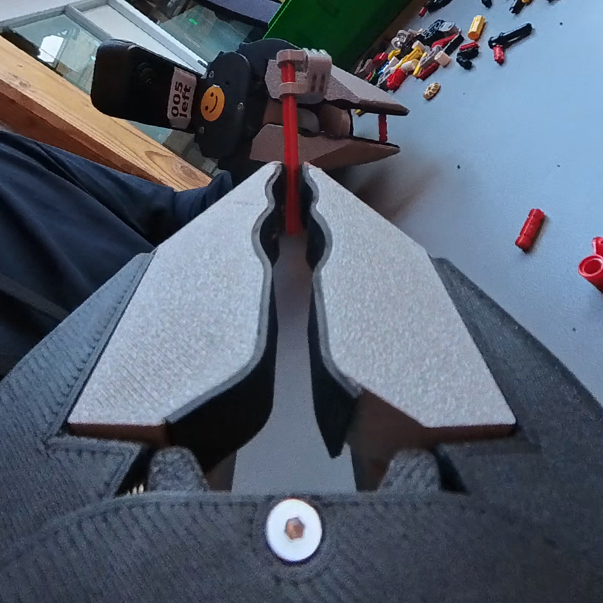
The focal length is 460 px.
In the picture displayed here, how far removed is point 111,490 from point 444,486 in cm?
4.2

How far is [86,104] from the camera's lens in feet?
3.273

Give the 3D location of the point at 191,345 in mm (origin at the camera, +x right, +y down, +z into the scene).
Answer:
(-18, 6, 78)

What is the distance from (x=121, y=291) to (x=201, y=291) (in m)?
0.015

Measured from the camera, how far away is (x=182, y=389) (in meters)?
0.072

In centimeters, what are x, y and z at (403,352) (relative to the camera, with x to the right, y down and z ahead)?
(1.6, 0.7, 7.8)

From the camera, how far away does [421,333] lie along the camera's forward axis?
0.081 meters

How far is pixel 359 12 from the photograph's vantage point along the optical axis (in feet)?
1.501

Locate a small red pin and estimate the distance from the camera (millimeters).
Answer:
(529,229), 162 millimeters

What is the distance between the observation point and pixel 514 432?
7.0 centimetres

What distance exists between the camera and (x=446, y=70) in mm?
291

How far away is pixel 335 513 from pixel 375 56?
474 mm

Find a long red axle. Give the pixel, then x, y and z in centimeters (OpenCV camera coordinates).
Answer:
[290,138], at (-0.4, -5.5, 14.6)

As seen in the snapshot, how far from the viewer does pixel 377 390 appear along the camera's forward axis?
0.073 m

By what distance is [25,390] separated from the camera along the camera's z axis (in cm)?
7.1
